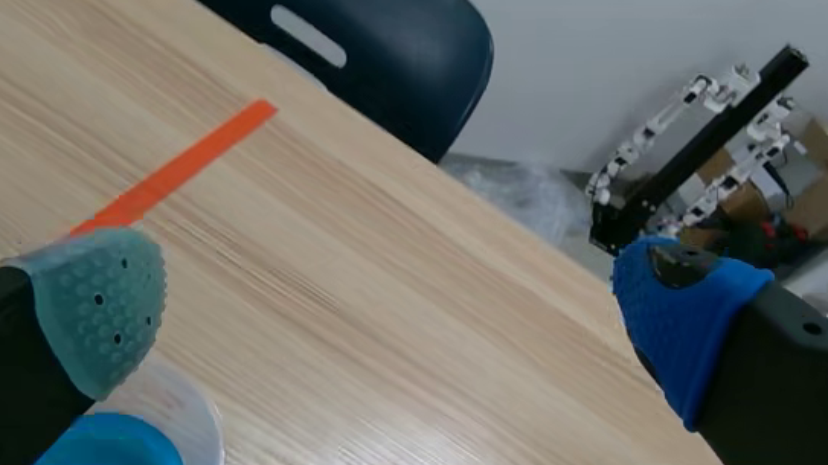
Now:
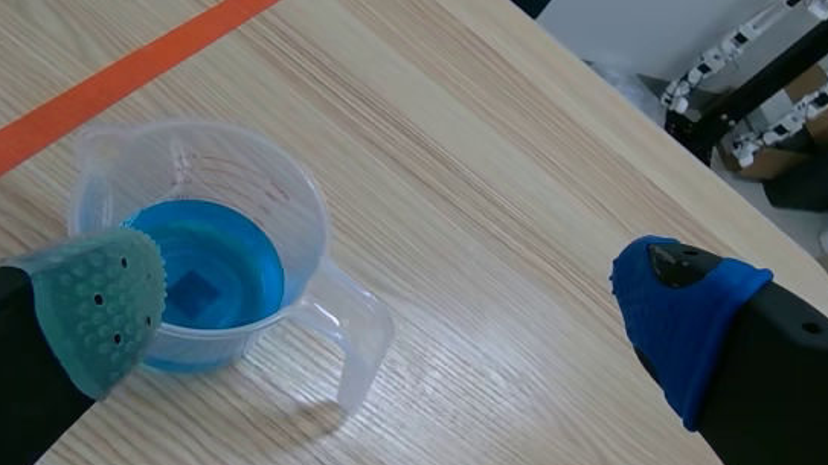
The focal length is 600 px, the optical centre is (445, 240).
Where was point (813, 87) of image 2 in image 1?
[721, 170]
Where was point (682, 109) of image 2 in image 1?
[605, 200]
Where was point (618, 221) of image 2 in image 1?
[526, 355]
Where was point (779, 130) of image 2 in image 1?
[696, 212]
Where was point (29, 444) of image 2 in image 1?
on the gripper
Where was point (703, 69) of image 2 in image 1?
[620, 162]
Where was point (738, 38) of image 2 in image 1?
[647, 133]
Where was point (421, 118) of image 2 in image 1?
[329, 280]
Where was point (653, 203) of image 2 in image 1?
[561, 332]
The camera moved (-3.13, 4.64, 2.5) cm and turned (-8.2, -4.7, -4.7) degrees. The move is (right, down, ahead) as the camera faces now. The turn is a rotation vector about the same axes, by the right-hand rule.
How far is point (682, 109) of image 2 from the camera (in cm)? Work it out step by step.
Same point in image 1: (605, 200)
Lens distortion: small
With the camera's turn undone = (605, 200) rotated by (8.2, 4.7, 4.7) degrees = (669, 126)
Parallax in y = 126 - 109 = 17 px
Pixels from centre = 126 - 240 = -114 px
Depth = (focal length × move down - pixels from centre × move ahead) / parallax = (600 × 4.64 - (-114) × 2.5) / 17 = (2784 - (-285)) / 17 = 3069 / 17 = 180.5 cm
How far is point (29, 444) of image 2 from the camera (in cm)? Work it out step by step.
Same point in image 1: it moves with the camera, so can't triangulate
Depth ≈ 8.5 cm
